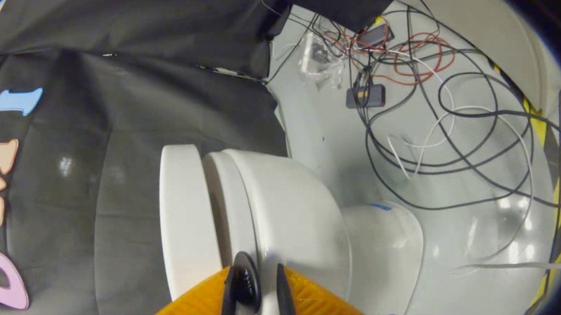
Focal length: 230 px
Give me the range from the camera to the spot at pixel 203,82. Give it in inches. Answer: 35.4 in.
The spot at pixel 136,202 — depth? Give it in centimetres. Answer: 60.1 cm.
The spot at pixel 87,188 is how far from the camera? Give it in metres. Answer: 0.530 m.
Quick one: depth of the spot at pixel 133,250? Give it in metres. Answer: 0.522 m.
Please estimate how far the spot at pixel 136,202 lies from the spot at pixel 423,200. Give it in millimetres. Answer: 746 mm.
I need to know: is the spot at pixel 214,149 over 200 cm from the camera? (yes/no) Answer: No.
